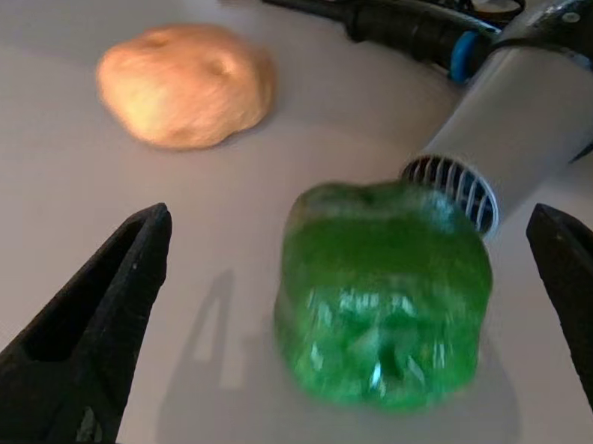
Find the distance between the hair dryer seen at 528,121 and the camera. 22.3cm
Of the bell pepper seen at 381,294 and the point at 193,132, which one is farther from the camera? the point at 193,132
Relative to the camera, is the point at 30,413 farther off than the point at 49,227? Yes or no? no
Find the depth of the point at 391,433. 17.3cm
Quick one: depth of the point at 217,434? 17.2cm
Estimate depth: the point at 12,144. 26.9cm
Measure the hair dryer seen at 528,121 to the bell pepper seen at 381,294, straight line. 13.3cm
